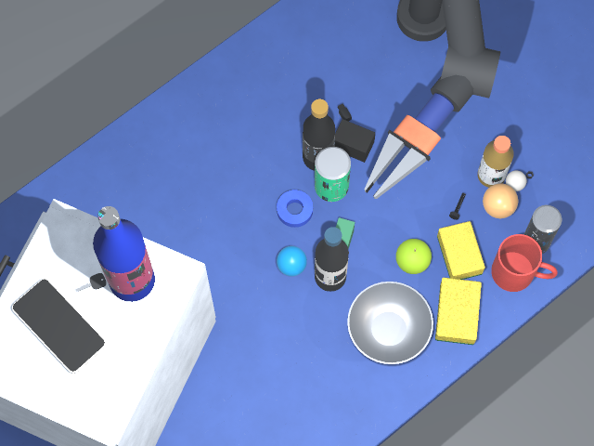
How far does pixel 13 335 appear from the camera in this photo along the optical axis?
2.263m

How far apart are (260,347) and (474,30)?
0.702 m

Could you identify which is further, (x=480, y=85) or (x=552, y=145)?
(x=552, y=145)

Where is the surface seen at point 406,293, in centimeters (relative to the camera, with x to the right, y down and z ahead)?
(20.1, 12.9, 258.0)

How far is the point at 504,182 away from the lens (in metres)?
2.688

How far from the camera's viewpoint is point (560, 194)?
8.790 ft

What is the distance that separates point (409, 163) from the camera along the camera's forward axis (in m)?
2.345

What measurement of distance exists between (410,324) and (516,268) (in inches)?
9.01

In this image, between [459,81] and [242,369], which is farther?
[242,369]

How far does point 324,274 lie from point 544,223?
1.334ft

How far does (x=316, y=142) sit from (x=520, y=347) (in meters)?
1.069

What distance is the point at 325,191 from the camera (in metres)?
2.629

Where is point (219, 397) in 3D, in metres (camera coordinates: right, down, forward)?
(-0.141, 0.317, 2.546)

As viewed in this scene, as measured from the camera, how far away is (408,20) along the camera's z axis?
2768 mm

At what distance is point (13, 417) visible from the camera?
7.922 ft

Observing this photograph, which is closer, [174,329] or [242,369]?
[174,329]

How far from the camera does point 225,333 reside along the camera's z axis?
2587 millimetres
